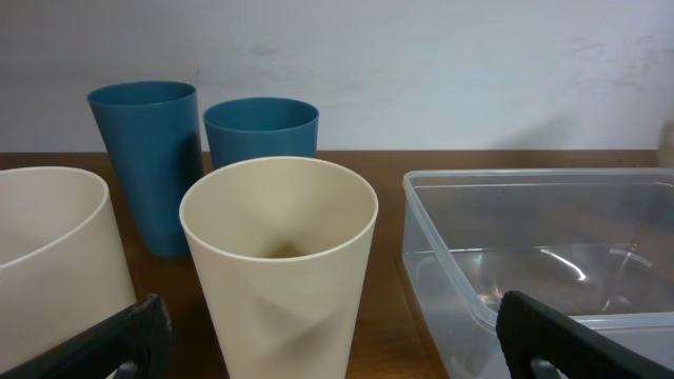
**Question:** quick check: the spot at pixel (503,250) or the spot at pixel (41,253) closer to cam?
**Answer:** spot at pixel (41,253)

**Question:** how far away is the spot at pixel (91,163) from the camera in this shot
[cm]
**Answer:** 55.9

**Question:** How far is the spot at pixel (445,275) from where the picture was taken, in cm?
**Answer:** 23.9

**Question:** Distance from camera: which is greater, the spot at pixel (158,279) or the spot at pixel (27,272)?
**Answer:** spot at pixel (158,279)

